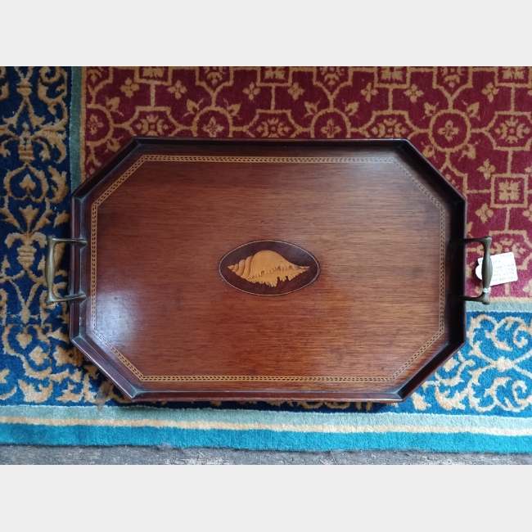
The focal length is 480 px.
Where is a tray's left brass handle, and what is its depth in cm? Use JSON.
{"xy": [52, 269], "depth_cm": 64.0}
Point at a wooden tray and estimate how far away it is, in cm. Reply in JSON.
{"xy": [266, 269], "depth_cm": 68.4}
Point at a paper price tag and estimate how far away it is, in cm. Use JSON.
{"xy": [500, 268], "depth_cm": 75.3}
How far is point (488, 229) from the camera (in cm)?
75.3
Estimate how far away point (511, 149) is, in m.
0.75
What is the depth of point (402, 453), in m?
0.75
